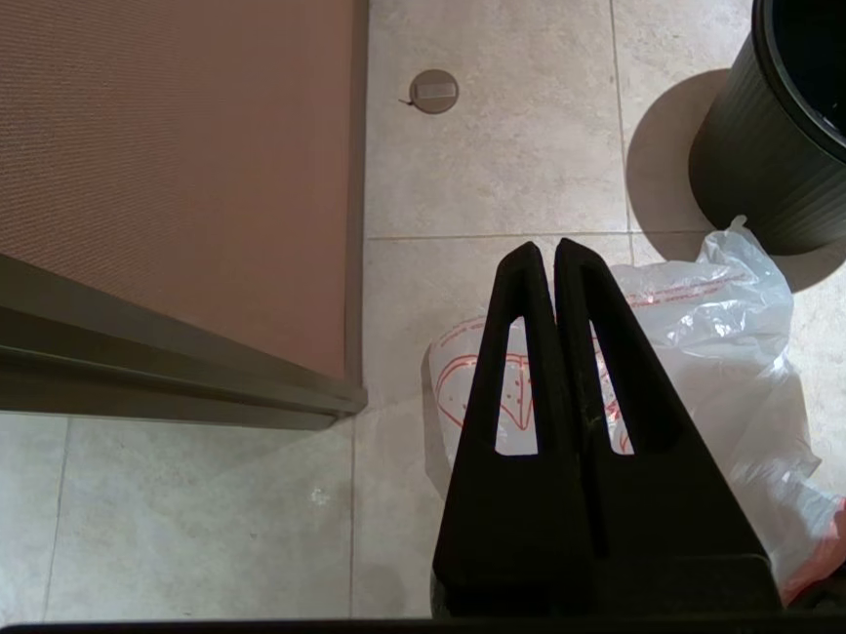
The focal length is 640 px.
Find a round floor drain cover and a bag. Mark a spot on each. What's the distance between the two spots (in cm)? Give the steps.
Round floor drain cover: pixel (433, 89), depth ≈ 74.7 cm
Bag: pixel (710, 305), depth ≈ 57.5 cm
Offset across the image ≈ 36.6 cm
Depth offset = 74.7 - 57.5 = 17.2 cm
Total distance = √(offset across the image² + depth offset²) = √(36.6² + 17.2²) = 40.4 cm
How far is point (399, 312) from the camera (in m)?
0.677
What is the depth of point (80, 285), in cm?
21.9
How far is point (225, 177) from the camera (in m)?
0.350
